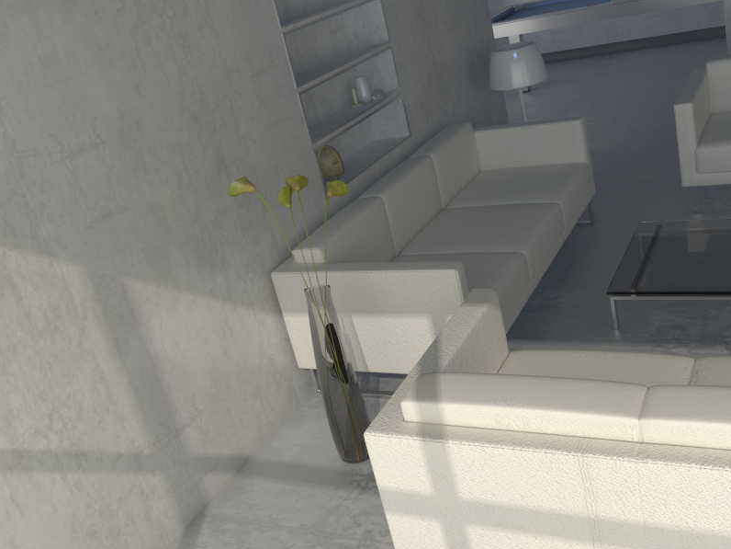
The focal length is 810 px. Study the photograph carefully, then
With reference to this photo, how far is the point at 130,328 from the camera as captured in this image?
2616 mm

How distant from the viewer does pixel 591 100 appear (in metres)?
6.95

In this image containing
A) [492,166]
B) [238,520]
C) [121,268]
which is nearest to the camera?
[121,268]

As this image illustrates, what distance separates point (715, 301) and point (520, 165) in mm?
1427

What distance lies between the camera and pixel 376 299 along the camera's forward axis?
3016mm

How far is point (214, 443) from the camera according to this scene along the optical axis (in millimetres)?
2957

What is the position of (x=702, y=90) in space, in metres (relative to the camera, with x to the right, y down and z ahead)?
(1.78, -0.97, 4.29)

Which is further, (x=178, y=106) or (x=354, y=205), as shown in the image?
(x=354, y=205)

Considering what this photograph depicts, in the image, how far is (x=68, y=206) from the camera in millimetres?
2407

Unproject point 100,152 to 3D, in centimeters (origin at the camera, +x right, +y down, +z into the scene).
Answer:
(-82, -38, 251)

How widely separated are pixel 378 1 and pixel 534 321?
1788 millimetres

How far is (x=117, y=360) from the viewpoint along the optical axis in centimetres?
257

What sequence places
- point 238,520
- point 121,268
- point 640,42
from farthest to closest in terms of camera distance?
point 640,42 > point 238,520 > point 121,268

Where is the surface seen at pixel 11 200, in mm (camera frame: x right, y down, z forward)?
(-976, -203, 2242)

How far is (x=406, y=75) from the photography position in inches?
170

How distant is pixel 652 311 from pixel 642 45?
5.84 m

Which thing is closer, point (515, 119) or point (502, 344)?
point (502, 344)

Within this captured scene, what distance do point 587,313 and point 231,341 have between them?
5.08 feet

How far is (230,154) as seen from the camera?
120 inches

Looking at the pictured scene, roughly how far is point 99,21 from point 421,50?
2311 mm

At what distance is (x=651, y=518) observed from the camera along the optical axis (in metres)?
1.73

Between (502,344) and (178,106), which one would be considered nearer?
(502,344)

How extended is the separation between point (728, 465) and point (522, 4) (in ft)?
21.5
